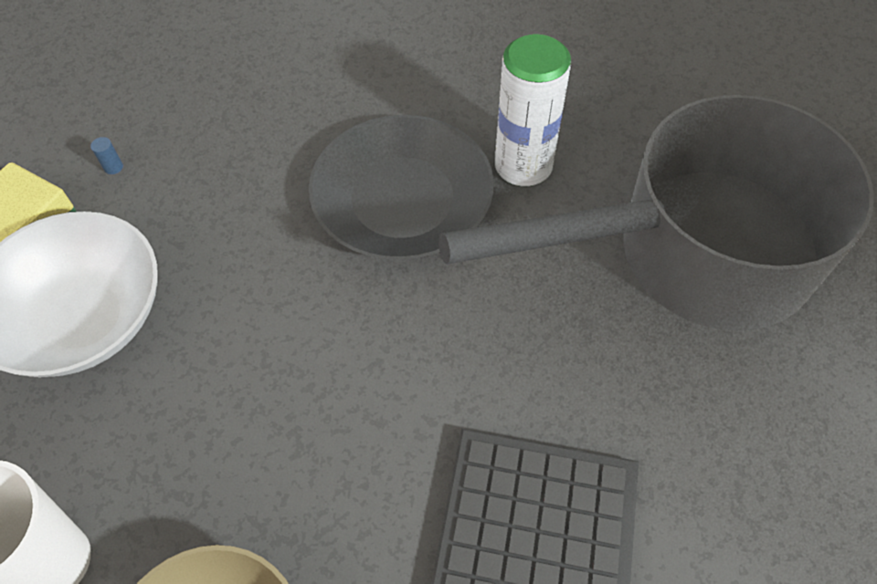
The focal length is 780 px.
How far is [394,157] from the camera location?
72.1 centimetres

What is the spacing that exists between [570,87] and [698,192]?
0.171 metres

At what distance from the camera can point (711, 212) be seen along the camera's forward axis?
2.245 feet

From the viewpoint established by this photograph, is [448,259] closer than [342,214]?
Yes

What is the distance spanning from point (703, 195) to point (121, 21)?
0.627 m

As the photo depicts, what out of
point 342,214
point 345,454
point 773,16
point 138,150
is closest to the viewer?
point 345,454

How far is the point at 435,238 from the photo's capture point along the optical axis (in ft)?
2.178

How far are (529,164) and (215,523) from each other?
0.385 metres

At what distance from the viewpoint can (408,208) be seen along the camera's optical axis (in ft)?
2.265

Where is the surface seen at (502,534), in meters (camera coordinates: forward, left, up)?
(0.529, -0.044, -0.165)

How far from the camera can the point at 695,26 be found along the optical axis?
0.815m

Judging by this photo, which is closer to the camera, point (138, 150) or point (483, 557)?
point (483, 557)

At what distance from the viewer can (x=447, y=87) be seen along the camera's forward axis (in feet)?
2.539

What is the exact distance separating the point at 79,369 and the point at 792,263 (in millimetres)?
576

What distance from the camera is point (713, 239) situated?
66.9 cm

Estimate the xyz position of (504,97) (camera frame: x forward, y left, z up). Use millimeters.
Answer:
(628, -54, 158)

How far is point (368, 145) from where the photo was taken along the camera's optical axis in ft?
2.356

